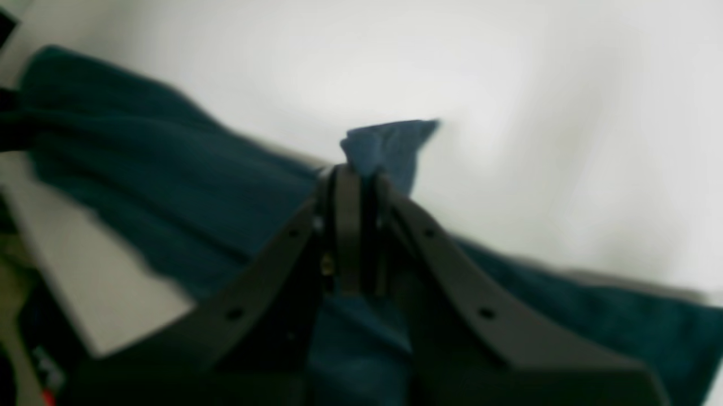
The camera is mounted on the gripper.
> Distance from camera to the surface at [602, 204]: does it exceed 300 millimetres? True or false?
false
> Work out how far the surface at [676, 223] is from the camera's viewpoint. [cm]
17.6 centimetres
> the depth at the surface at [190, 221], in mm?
268 millimetres
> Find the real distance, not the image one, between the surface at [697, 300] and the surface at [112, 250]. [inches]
17.6 inches
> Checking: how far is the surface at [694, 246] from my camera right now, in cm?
17.0 centimetres
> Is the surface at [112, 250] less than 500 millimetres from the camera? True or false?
true
